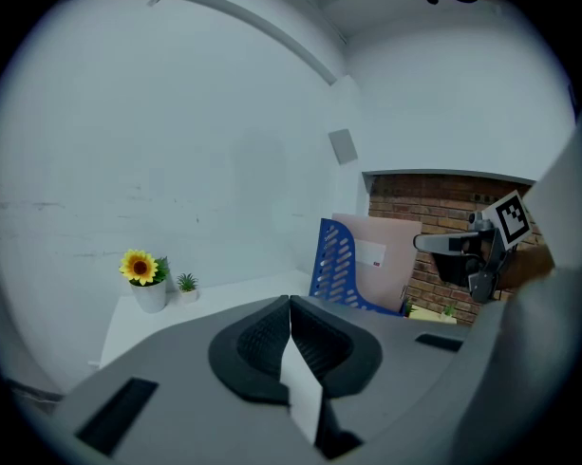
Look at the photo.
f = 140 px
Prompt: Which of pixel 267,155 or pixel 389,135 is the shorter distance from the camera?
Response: pixel 267,155

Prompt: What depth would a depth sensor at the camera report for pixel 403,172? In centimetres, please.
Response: 71.0 centimetres

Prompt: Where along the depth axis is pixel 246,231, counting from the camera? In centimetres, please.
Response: 55.1 centimetres

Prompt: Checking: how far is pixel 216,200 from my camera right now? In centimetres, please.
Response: 45.6 centimetres

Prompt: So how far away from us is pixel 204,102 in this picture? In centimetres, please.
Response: 34.1 centimetres

